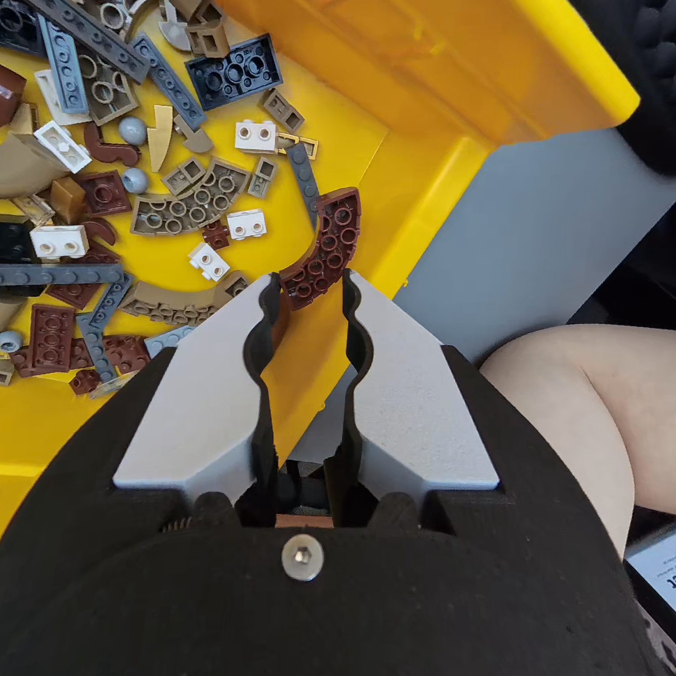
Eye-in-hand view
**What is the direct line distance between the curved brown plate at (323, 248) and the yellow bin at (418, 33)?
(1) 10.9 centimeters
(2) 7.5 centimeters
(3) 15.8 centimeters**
(2) 7.5 centimeters

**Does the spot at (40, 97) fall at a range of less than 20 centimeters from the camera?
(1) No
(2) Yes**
(2) Yes

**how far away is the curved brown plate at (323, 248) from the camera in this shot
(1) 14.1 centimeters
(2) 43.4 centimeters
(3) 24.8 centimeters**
(1) 14.1 centimeters

